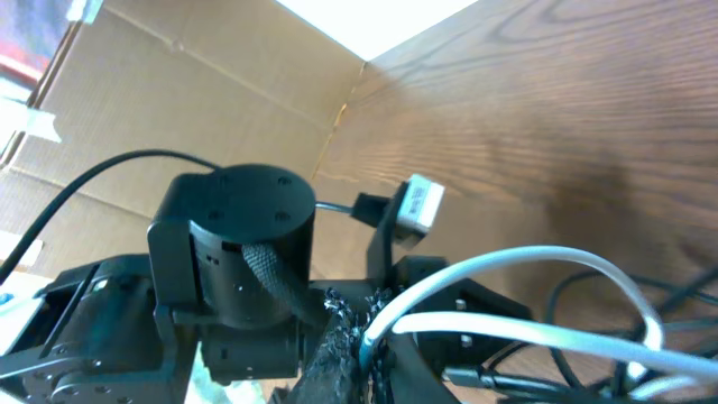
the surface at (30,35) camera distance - 727 mm
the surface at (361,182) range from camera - 699 mm
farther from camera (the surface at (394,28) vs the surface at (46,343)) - the surface at (394,28)
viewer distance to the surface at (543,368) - 278 mm
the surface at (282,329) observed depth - 189 mm
